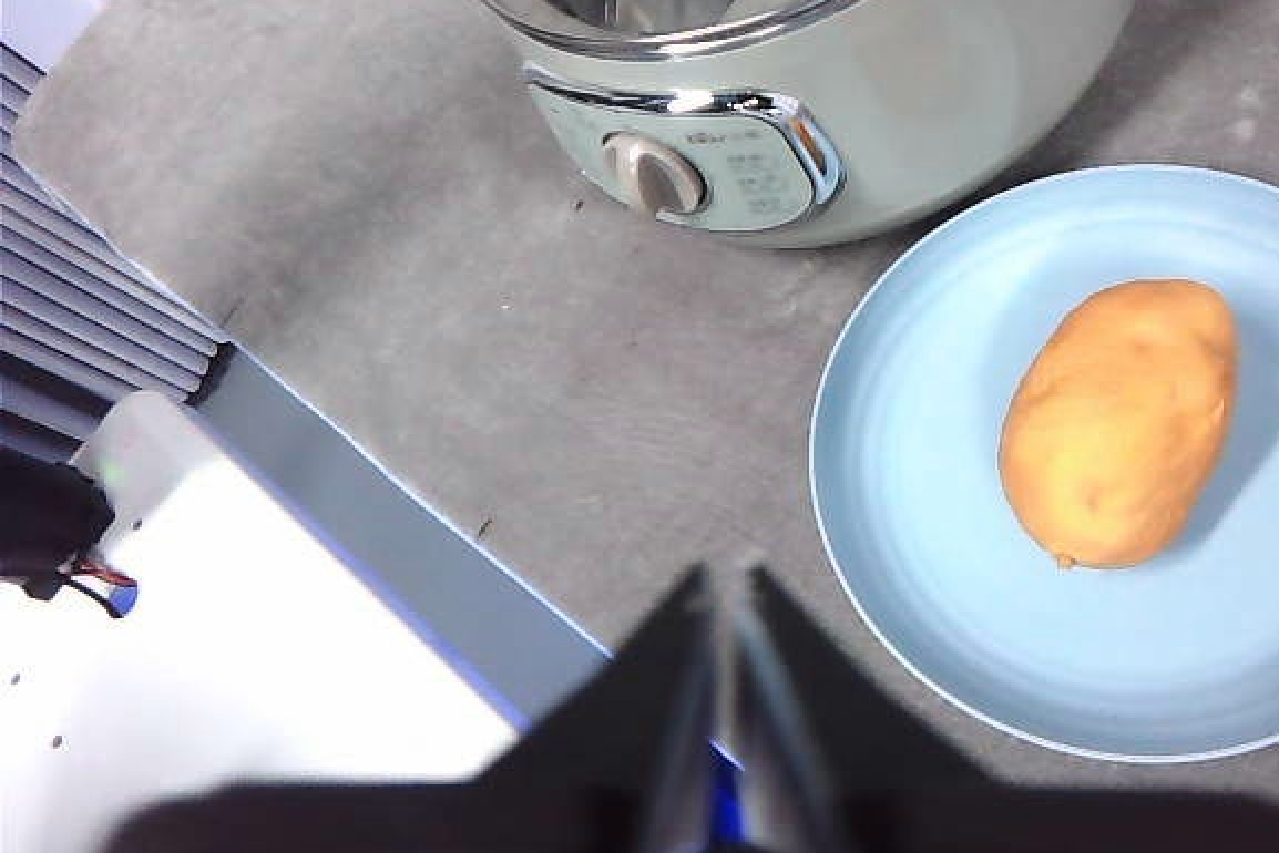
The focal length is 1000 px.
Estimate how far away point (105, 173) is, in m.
0.632
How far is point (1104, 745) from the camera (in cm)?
29.8
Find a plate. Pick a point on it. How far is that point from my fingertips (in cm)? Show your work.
Where the fingertips would meet: at (726, 588), depth ≈ 13.4 cm
Plate: at (932, 535), depth ≈ 35.1 cm
Forward = object depth - fingertip depth = 35.1 - 13.4 = 21.7 cm
Right of the fingertips ≈ 7.2 cm
Down from the fingertips ≈ 2.3 cm
Total distance = √(forward² + right² + down²) = √(21.7² + 7.2² + 2.3²) = 23.0 cm
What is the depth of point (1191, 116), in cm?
38.0
